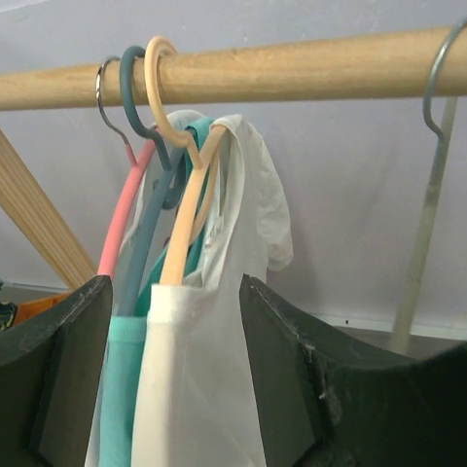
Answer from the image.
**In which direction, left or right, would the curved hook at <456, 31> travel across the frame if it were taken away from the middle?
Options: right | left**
right

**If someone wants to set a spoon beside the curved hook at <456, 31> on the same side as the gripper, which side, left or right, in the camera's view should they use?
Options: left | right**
left

